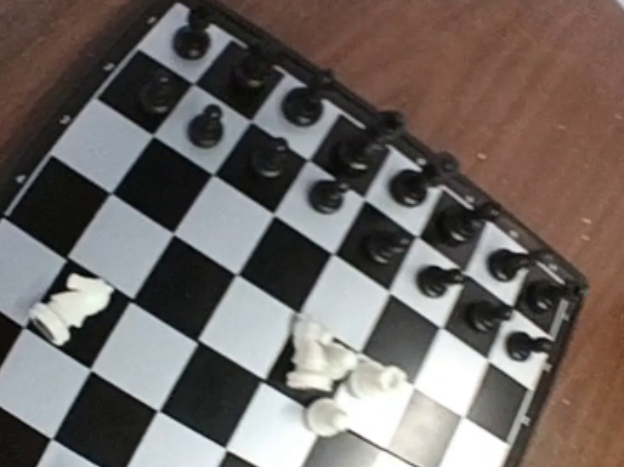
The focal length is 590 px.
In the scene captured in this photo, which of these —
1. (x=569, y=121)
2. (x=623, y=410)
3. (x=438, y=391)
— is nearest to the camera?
(x=438, y=391)

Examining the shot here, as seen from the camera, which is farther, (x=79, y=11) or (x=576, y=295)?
(x=576, y=295)

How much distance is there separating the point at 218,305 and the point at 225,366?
0.99 inches

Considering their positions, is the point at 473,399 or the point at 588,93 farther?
the point at 588,93

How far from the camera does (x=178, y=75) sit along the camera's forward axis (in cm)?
25.7

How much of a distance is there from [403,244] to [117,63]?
15.2 cm

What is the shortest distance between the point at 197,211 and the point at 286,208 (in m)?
0.039

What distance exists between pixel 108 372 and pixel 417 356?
13.7 cm

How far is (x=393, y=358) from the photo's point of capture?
0.258 meters

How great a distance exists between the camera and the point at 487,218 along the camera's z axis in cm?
25.9

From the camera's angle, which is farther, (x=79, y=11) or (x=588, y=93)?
(x=588, y=93)

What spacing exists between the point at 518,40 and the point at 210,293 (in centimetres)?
26.4

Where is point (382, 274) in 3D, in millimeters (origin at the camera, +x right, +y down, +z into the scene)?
(32, 19, 266)

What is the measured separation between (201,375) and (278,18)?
0.188 meters

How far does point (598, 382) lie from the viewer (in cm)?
31.8

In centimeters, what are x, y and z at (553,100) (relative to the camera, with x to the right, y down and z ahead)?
(15.6, -9.1, 35.8)

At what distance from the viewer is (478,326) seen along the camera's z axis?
272mm

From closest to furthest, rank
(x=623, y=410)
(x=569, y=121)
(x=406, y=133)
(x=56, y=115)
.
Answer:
(x=56, y=115) < (x=406, y=133) < (x=623, y=410) < (x=569, y=121)

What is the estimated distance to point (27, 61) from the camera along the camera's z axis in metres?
0.251

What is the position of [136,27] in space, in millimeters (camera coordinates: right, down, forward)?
(-81, -97, 256)

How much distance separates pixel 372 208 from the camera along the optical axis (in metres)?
0.273

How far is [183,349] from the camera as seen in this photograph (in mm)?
229

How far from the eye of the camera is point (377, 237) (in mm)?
262
